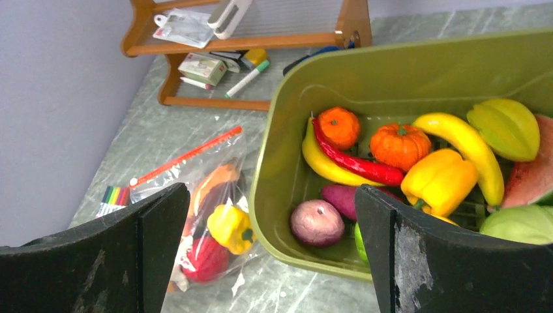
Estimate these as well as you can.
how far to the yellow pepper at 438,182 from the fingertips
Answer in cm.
27.4
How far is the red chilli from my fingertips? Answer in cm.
27.3
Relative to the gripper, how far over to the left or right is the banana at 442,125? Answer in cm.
22.7 right
